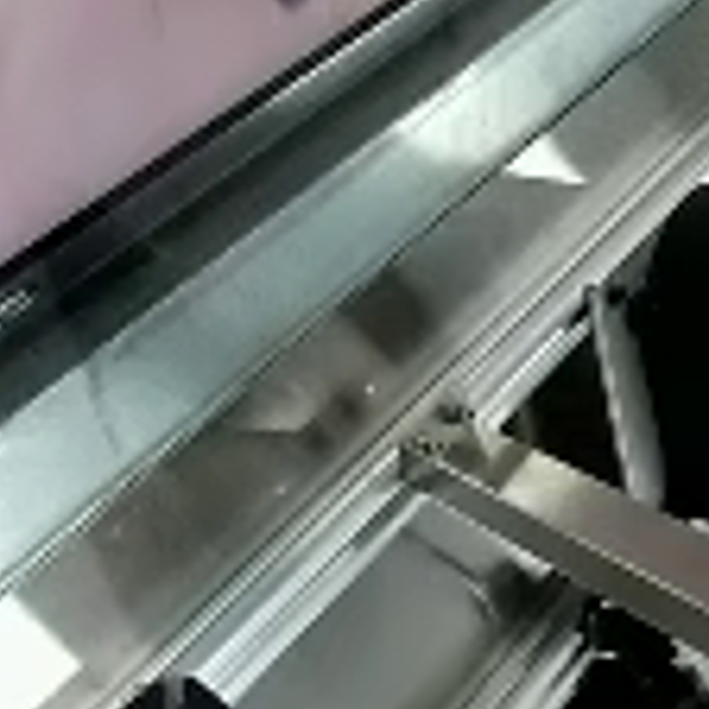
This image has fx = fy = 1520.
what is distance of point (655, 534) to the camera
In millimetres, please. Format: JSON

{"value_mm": 441}

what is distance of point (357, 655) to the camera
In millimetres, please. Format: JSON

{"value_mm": 524}

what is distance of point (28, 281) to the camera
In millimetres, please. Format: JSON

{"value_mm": 410}

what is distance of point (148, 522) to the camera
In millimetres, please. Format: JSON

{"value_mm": 441}

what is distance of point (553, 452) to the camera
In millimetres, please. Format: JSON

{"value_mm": 608}

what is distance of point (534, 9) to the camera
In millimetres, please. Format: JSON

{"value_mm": 574}

